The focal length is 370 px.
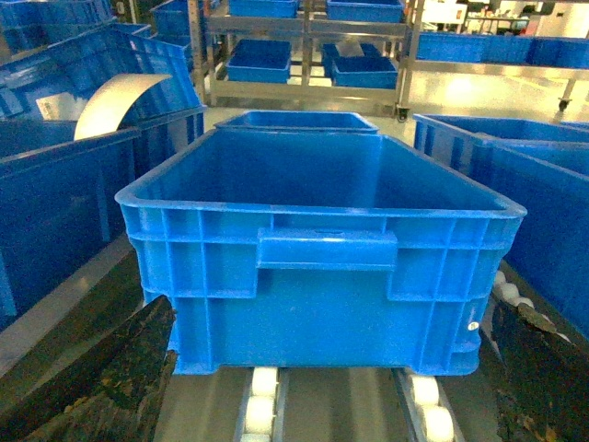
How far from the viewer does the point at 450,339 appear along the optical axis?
1.061ft

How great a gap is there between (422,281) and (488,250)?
0.057 metres

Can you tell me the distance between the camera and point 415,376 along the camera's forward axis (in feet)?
1.124

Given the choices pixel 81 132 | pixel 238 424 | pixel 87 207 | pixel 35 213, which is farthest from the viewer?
pixel 81 132

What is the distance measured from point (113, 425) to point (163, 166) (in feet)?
1.111

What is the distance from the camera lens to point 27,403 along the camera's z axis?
0.063 m

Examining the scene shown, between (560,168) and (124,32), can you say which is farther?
(124,32)

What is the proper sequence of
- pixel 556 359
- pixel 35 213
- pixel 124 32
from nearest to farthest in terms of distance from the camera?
1. pixel 556 359
2. pixel 35 213
3. pixel 124 32

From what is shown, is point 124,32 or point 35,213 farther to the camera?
point 124,32

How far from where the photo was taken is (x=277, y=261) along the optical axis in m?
0.269

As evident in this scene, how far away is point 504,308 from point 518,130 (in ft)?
3.783

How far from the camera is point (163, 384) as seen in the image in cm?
9.3

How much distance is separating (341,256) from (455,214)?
0.089 meters

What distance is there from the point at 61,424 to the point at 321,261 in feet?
0.714

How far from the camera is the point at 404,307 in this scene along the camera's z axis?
31.1 centimetres

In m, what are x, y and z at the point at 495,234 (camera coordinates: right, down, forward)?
(0.150, 0.003, 0.288)

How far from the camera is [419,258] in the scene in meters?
0.292

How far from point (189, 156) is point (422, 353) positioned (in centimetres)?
33.3

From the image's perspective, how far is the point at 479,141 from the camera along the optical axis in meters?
0.661

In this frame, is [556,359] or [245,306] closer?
[556,359]

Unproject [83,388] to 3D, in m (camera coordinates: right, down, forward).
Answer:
(-0.039, 0.028, 0.067)

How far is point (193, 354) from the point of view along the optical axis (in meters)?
0.323

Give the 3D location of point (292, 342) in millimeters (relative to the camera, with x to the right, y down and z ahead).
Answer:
(-9, 98, 327)
